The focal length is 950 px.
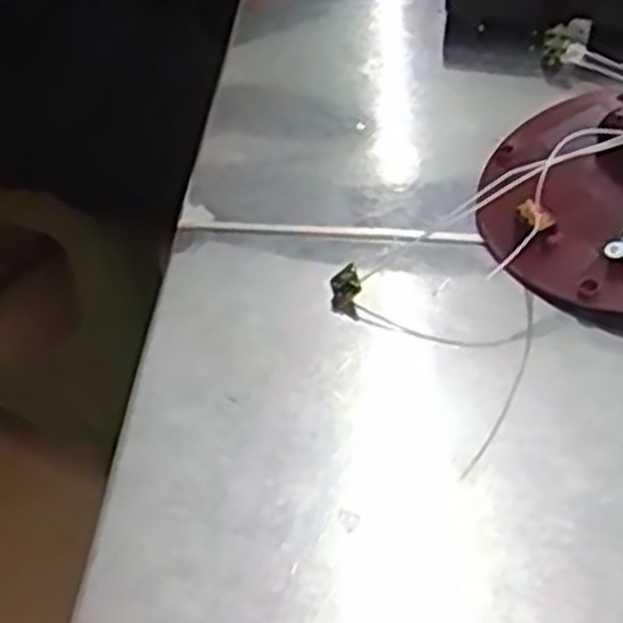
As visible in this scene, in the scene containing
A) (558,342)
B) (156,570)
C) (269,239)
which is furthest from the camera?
(269,239)

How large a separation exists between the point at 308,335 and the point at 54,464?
0.84m

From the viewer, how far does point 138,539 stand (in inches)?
11.32

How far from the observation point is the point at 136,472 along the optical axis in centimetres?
30.3

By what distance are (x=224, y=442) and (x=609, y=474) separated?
0.405 feet

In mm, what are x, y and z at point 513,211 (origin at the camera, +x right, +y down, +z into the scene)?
(81, -40, 385)

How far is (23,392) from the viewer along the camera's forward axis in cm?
113.4

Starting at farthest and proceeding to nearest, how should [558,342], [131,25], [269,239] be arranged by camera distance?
[131,25], [269,239], [558,342]

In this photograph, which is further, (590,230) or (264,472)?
(590,230)

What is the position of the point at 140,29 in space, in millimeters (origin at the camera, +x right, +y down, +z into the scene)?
(-128, -210, 695)

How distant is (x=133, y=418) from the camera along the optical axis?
12.63 inches

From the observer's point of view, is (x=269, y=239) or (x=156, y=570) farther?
(x=269, y=239)

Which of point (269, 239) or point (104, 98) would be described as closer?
point (269, 239)

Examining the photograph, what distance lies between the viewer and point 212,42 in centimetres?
68.8

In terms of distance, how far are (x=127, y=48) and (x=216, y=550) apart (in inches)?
20.16

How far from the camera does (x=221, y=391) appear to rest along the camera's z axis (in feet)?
1.08

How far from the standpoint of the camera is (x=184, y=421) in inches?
12.52

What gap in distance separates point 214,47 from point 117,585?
496mm

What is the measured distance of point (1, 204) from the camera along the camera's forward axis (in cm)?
88.3

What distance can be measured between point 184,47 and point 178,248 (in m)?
0.35

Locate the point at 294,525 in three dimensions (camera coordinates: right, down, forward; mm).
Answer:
(-5, 66, 292)

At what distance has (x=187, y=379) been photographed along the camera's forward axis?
33.1 cm

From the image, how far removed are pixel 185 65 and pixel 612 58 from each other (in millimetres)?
335
